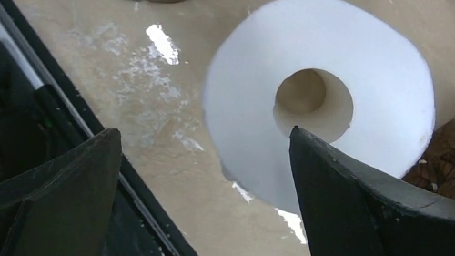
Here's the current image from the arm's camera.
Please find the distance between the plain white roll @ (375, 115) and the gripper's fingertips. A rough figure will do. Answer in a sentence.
Right now, the plain white roll @ (375, 115) is 0.08 metres from the gripper tips.
